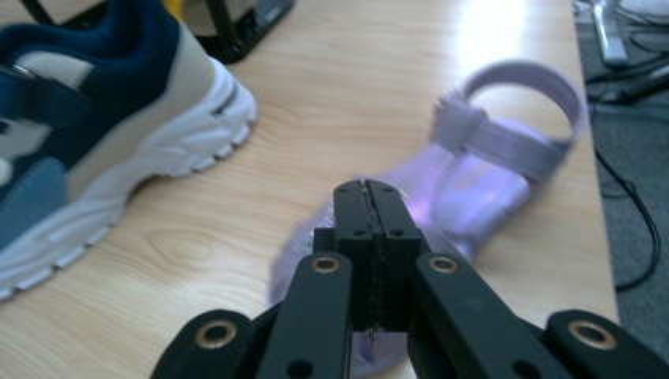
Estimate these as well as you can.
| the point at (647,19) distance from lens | 135.3 centimetres. |
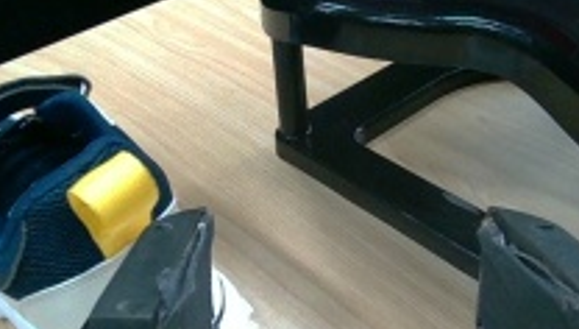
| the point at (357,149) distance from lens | 33.1 centimetres. |
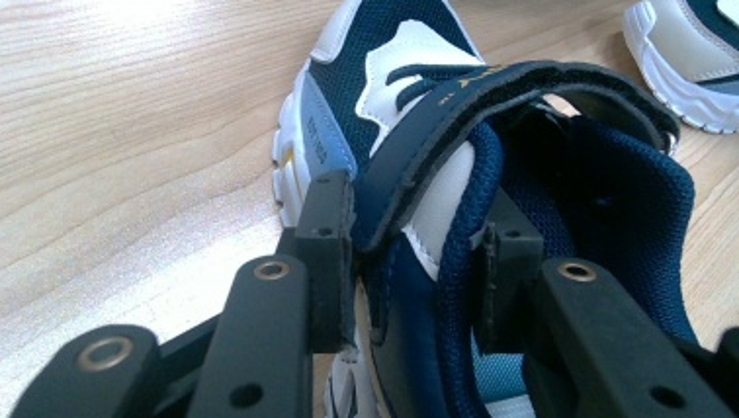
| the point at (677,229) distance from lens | 8.4 centimetres. |
